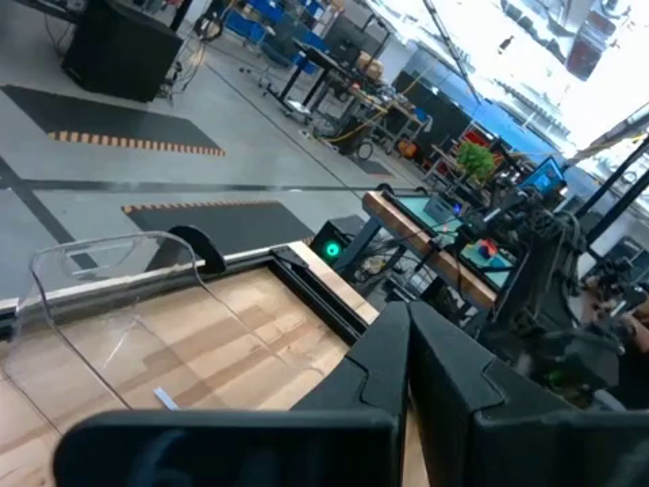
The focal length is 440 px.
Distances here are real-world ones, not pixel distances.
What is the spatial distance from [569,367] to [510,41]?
4887 mm

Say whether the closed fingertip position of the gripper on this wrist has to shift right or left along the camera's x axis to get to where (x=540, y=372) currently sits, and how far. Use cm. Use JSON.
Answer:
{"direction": "right", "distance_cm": 22.7}

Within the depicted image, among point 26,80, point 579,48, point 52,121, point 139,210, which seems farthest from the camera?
point 579,48

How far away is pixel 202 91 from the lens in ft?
15.193

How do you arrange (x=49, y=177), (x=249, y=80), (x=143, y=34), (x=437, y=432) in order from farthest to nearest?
1. (x=249, y=80)
2. (x=143, y=34)
3. (x=49, y=177)
4. (x=437, y=432)

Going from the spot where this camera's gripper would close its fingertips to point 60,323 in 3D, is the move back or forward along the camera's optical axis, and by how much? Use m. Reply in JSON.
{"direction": "forward", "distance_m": 0.350}

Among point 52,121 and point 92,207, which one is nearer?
point 92,207

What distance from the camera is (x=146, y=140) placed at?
3.071 meters

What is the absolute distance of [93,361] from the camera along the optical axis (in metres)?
0.445

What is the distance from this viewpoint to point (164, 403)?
1.474ft

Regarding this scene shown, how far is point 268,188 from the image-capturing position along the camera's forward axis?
366.2 cm

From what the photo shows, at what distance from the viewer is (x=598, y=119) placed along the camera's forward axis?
417.9 cm

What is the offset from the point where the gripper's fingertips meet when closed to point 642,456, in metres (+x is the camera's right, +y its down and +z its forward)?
(0.005, -0.002, -0.074)

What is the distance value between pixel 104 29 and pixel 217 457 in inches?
138.54

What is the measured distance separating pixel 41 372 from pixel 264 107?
5309 mm

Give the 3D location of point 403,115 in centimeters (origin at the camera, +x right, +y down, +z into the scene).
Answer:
(93.1, -149.0, 505.1)

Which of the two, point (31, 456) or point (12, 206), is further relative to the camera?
point (12, 206)

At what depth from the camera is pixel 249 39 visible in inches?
205.83

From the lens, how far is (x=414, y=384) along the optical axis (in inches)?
3.51

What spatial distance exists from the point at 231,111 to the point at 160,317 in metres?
4.459

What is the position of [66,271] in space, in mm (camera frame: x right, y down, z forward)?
(-231, 25, 420)

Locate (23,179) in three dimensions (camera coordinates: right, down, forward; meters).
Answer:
(-1.312, -0.282, 2.059)

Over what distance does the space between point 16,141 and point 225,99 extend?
2.888 meters

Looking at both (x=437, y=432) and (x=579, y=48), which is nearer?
(x=437, y=432)

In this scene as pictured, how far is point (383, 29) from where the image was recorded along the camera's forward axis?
4.938 meters

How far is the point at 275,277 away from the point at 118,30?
9.459 feet

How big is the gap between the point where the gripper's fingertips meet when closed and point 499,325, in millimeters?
560
